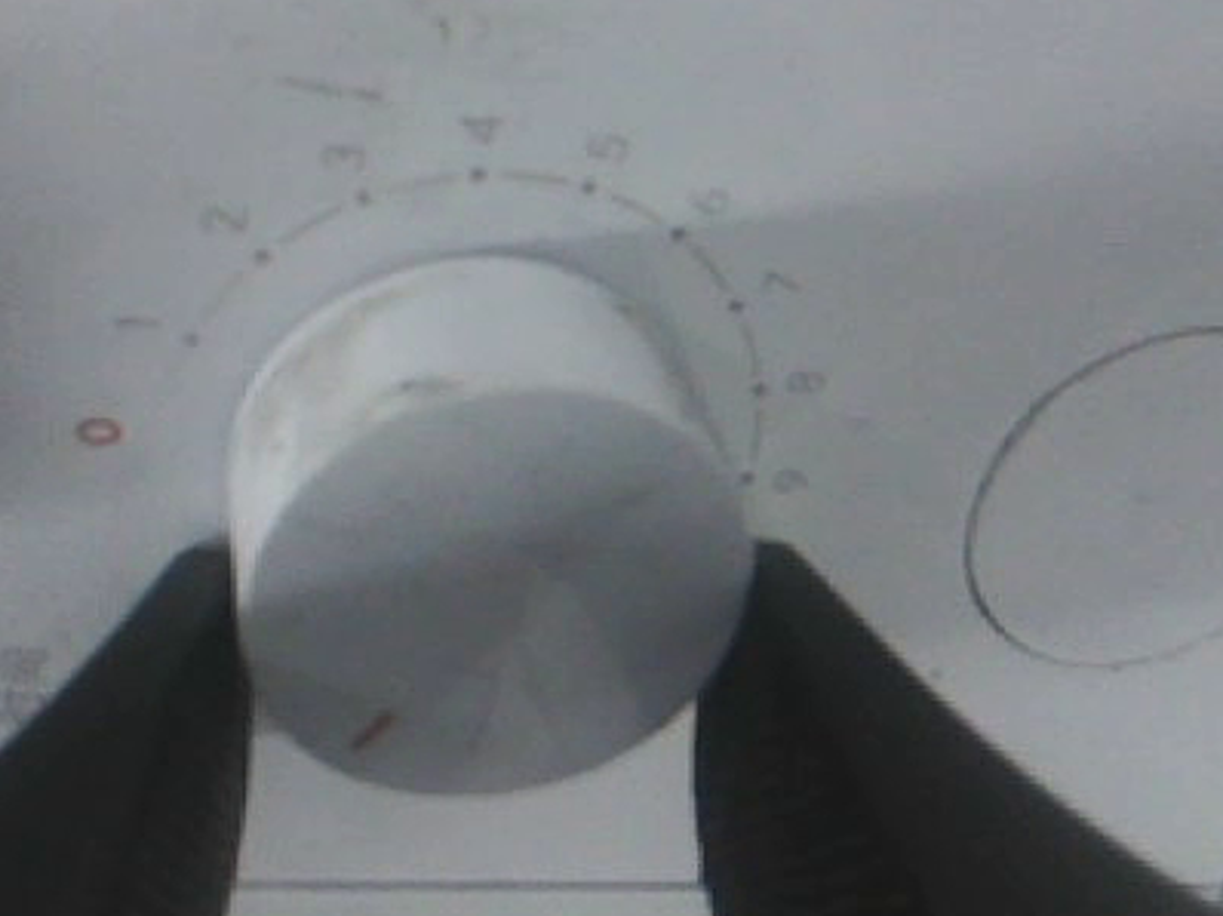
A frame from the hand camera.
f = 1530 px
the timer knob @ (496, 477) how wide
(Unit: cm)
about 3.5 cm
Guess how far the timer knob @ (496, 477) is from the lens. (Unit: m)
about 0.102 m
